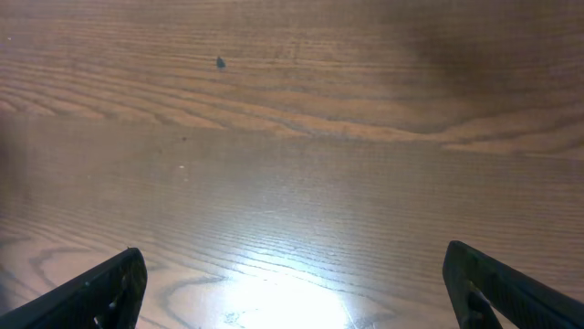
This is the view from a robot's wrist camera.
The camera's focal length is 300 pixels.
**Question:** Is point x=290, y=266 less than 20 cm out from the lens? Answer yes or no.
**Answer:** No.

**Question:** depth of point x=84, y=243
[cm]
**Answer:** It's about 40.2 cm away.

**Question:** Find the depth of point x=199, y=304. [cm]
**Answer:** It's 35.9 cm away.

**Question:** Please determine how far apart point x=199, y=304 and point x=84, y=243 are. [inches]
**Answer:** Best guess: 7.4 in.

